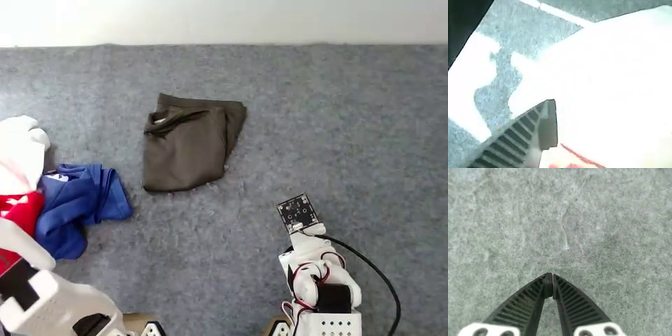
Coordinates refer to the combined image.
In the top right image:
**Along the viewing direction, how far away is point column 495, row 114? Roughly is fine.**
40 cm

**Along the viewing direction, how far away is point column 502, row 4? Roughly is fine.**
45 cm

**Along the viewing direction, how far away is point column 491, row 38? Roughly is fine.**
44 cm

**Along the viewing direction, how far away is point column 518, row 74? Roughly is fine.**
41 cm

